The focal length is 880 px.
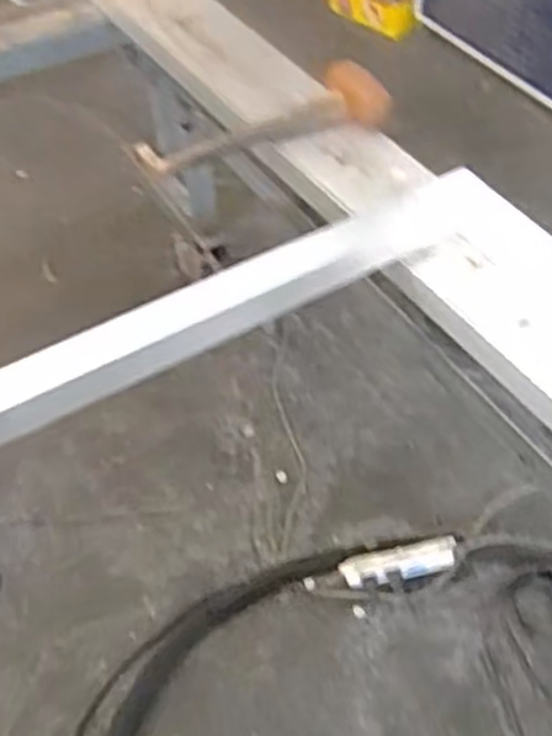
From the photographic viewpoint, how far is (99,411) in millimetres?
1708

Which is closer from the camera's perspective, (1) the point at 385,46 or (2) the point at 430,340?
(2) the point at 430,340

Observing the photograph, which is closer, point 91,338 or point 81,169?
point 91,338

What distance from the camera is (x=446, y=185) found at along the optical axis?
1.07m

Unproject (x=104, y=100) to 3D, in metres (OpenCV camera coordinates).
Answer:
(-0.430, -0.681, 2.268)

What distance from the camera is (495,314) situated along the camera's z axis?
1.01 metres

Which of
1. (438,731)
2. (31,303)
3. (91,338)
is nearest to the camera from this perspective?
(91,338)

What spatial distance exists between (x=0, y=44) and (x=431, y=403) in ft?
3.17

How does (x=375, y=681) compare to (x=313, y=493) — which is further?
(x=313, y=493)

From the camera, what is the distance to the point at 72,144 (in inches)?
84.42

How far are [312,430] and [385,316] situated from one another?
27.2 centimetres

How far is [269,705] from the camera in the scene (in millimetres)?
1367

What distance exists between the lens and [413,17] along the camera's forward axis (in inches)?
91.70

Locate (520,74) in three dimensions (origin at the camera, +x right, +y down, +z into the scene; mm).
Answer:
(623, -750, 2146)

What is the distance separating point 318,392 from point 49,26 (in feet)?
2.62

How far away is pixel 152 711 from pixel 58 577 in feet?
0.91

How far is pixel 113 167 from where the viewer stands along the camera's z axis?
2.09 metres

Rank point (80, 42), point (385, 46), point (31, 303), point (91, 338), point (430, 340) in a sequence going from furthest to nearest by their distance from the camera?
point (385, 46), point (31, 303), point (80, 42), point (430, 340), point (91, 338)

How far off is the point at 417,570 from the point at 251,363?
53.4 centimetres

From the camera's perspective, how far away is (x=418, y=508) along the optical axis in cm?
150.9

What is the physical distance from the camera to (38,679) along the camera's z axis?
1.40 metres

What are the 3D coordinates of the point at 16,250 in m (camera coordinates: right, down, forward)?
(-0.541, -0.252, 1.942)

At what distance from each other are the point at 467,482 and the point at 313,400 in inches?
13.51
